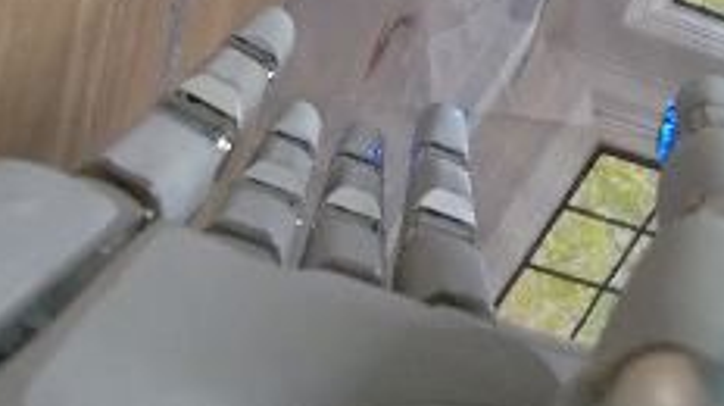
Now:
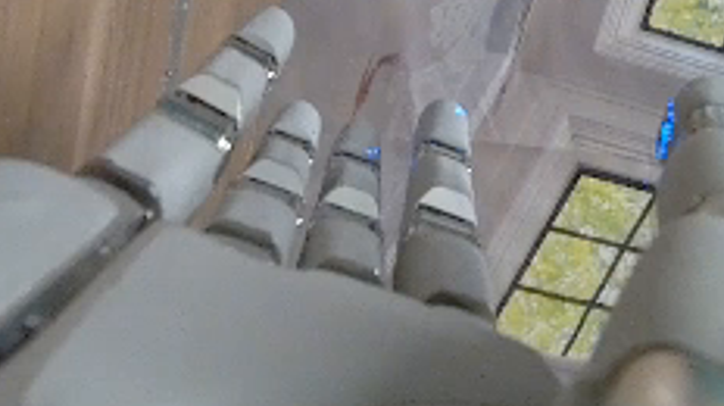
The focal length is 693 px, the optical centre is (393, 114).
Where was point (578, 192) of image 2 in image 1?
[597, 170]
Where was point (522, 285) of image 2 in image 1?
[533, 264]
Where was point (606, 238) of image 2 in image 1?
[623, 220]
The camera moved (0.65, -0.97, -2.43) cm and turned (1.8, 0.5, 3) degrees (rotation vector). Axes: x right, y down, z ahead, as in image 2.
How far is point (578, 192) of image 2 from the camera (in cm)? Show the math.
In image 1: (597, 170)
Lens distortion: small
Without the rotation = (597, 170) rotated by (-1.8, -0.5, -3) degrees = (594, 181)
Shift in x = 594 - 578 = 16 px
Pixels from centre = 594 - 393 = 201 px
Depth = (focal length · move right - pixels from centre · move ahead) / shift = (693 · 0.65 - 201 · (-2.43)) / 16 = (450.45 - (-488.43)) / 16 = 938.88 / 16 = 58.7 cm
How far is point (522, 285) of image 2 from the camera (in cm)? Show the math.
In image 1: (533, 264)
Lens distortion: small, but non-square pixels can throw off triangulation
Estimated depth ≈ 59.8 cm
